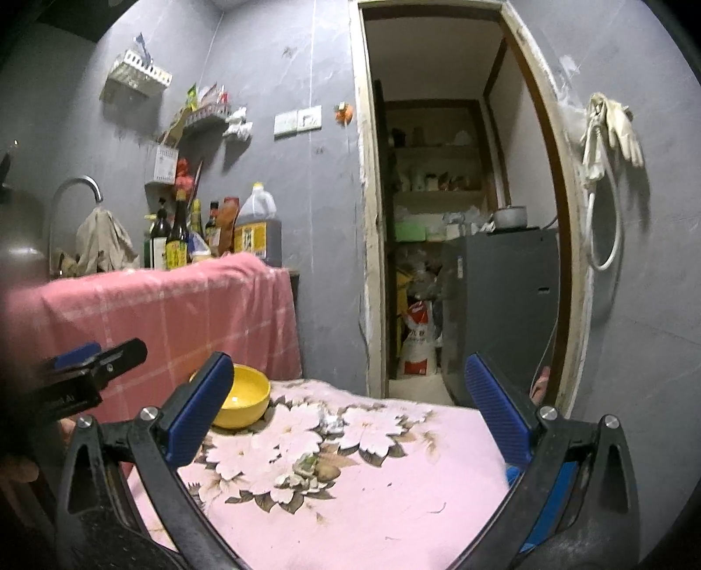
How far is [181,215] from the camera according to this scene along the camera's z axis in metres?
0.711

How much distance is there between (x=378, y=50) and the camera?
1.272m

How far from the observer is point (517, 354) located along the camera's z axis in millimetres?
1015

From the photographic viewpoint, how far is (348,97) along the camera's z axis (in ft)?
2.476

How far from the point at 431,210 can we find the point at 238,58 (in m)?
1.701

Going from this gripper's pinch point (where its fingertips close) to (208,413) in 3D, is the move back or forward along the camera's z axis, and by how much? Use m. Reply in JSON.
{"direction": "back", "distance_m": 0.047}

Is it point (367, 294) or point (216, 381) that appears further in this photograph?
point (367, 294)

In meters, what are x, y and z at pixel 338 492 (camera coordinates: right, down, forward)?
(-0.009, 0.246, 0.238)

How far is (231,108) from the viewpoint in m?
0.850

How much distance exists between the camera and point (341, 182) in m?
0.782

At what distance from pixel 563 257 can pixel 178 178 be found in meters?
1.451

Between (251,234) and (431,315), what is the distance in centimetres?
131.5

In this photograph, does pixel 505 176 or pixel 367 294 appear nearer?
pixel 367 294

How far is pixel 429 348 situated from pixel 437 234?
34.14 inches

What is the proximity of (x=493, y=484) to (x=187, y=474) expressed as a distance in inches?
14.38

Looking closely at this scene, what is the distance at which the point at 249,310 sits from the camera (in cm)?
53.2

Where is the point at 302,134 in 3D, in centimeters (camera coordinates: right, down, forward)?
(-14.1, -47.8, 79.4)

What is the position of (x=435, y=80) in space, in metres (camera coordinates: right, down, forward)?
(0.692, -1.526, 1.578)

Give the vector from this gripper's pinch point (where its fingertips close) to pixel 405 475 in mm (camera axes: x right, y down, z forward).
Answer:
(70, 196, 122)

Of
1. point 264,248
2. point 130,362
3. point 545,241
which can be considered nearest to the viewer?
point 130,362

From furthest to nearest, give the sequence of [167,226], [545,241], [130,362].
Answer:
[545,241]
[167,226]
[130,362]

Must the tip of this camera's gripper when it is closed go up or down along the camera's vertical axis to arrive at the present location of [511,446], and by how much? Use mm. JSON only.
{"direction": "down", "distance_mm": 18}

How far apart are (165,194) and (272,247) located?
56.1 cm

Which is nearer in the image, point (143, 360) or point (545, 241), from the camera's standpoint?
point (143, 360)

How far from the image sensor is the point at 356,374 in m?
0.809

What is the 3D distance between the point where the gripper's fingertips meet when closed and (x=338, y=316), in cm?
68.4

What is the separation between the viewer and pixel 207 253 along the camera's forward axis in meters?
0.735
